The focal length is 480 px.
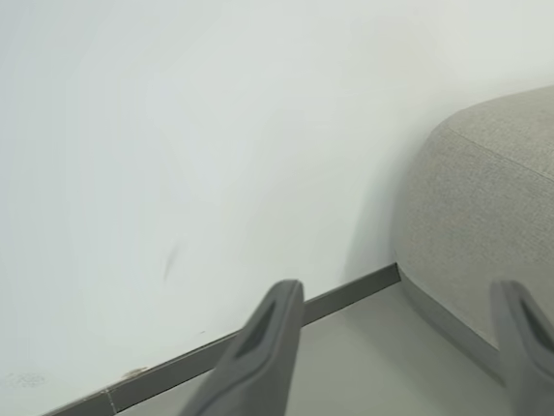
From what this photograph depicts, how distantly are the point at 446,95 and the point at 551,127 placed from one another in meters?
0.19

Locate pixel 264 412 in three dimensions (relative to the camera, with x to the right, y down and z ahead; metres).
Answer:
(-0.002, 0.034, 0.082)

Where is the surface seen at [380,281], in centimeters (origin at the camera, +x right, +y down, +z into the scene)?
(17.0, 12.3, 78.3)

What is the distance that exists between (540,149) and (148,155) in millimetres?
394

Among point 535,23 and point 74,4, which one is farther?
point 535,23

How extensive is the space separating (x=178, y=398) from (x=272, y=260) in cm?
20.9

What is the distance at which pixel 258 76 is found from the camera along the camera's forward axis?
1.661 ft

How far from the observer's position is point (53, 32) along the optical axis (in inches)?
16.31

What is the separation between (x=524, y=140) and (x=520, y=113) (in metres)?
0.06

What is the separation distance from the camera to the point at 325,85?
54.5 centimetres

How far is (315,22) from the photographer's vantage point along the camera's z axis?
0.50 meters

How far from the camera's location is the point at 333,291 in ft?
2.43

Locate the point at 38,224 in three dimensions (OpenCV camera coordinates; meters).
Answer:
(-0.206, 0.016, 0.485)

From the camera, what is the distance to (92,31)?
1.397ft

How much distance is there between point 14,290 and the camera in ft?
1.66

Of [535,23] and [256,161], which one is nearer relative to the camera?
[256,161]

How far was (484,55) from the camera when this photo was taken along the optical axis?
0.63 metres

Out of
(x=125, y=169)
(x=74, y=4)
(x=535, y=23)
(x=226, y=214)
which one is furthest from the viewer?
(x=535, y=23)

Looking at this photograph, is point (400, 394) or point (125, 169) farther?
point (400, 394)

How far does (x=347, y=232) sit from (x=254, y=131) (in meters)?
0.23

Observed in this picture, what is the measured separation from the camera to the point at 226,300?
643 mm

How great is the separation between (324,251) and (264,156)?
19.0 centimetres

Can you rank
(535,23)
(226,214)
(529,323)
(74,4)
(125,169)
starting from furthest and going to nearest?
(535,23) > (226,214) > (125,169) > (74,4) > (529,323)
